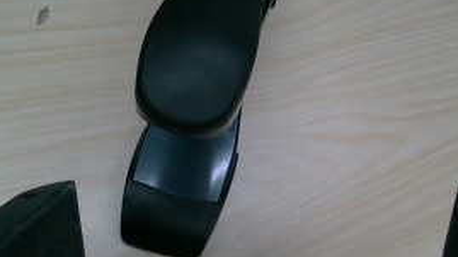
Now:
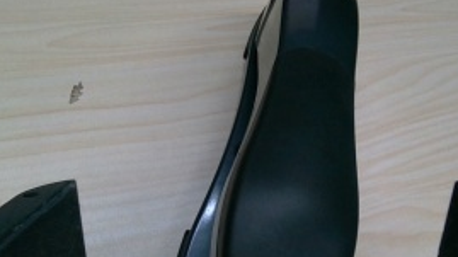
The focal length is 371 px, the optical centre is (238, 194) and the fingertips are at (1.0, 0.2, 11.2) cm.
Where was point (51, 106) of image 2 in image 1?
[19, 27]
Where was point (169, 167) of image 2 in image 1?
[129, 78]
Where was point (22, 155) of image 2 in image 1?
out of view
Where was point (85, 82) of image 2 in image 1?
[51, 7]
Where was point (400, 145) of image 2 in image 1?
[350, 60]
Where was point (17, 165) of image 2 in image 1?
out of view
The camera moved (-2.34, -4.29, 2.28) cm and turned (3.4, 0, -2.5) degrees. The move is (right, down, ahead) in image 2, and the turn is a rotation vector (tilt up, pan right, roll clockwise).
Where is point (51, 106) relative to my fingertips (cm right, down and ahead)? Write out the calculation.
In image 1: (19, 27)
Lens distortion: small
Without the rotation = (19, 27) rotated by (-3.4, 0, 2.5) degrees = (31, 44)
Disparity in y = 44 − 106 = -62 px
Pixels from centre = 44 − 194 = -150 px
Depth = (focal length × move down − pixels from centre × move ahead) ÷ disparity = (371 × (-4.29) − (-150) × 2.28) ÷ (-62) = (-1591.59 − (-342)) ÷ (-62) = -1249.59 ÷ (-62) = 20.2 cm
Right of the camera = (x − centre x) × depth ÷ focal length = (51 − 238) × 20.2 ÷ 371 = -10.2 cm
Down from the camera = (y − centre y) × depth ÷ focal length = (106 − 194) × 20.2 ÷ 371 = -4.8 cm
Offset = (right, down, depth) − fingertips = (-10.2, -4.8, 20.2) − (1.0, 0.2, 11.2) = (-11.2, -5.0, 9.0) cm
Is that point where the fingertips would close? no
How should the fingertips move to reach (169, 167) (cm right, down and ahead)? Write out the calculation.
In image 1: (129, 78)
Lens distortion: small
Without the rotation = (129, 78) rotated by (-3.4, 0, 2.5) degrees = (135, 97)
Disparity in y = 97 − 167 = -70 px
Pixels from centre = 97 − 194 = -97 px
Depth = (focal length × move down − pixels from centre × move ahead) ÷ disparity = (371 × (-4.29) − (-97) × 2.28) ÷ (-70) = (-1591.59 − (-221.16)) ÷ (-70) = -1370.43 ÷ (-70) = 19.6 cm
Right of the camera = (x − centre x) × depth ÷ focal length = (169 − 238) × 19.6 ÷ 371 = -3.6 cm
Down from the camera = (y − centre y) × depth ÷ focal length = (167 − 194) × 19.6 ÷ 371 = -1.4 cm
Offset = (right, down, depth) − fingertips = (-3.6, -1.4, 19.6) − (1.0, 0.2, 11.2) = (-4.6, -1.6, 8.4) cm
Is that point where the fingertips would close? no
